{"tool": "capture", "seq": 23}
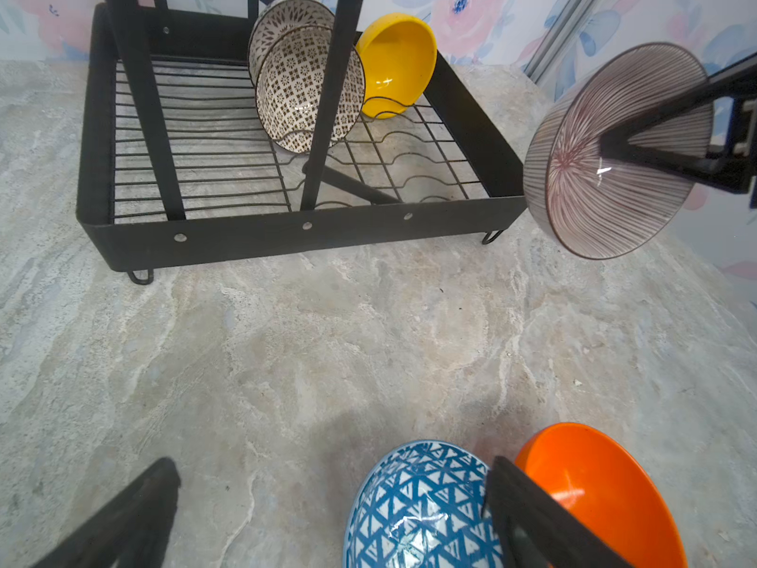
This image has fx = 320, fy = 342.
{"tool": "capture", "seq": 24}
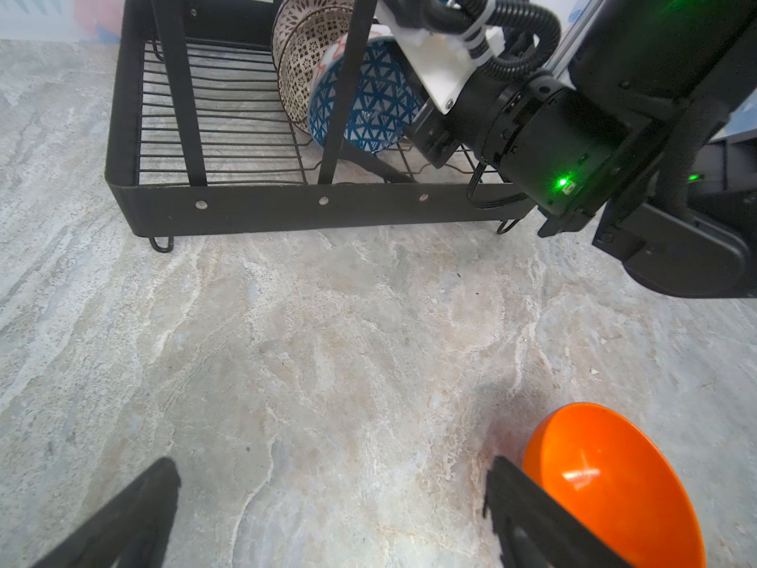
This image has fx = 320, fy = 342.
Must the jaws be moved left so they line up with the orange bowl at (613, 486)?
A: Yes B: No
B
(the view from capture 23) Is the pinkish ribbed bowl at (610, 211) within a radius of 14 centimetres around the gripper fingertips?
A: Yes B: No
B
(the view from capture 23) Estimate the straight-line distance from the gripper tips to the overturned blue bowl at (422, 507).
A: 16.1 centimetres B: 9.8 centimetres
A
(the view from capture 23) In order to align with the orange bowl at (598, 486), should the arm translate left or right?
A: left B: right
B
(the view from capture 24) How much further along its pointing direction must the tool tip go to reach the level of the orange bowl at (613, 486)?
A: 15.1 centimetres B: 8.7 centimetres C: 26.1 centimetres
B
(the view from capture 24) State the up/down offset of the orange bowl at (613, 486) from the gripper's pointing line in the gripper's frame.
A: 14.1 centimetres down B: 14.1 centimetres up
A
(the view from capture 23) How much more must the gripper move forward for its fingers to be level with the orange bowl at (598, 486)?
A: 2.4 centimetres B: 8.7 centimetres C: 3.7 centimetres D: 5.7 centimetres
B
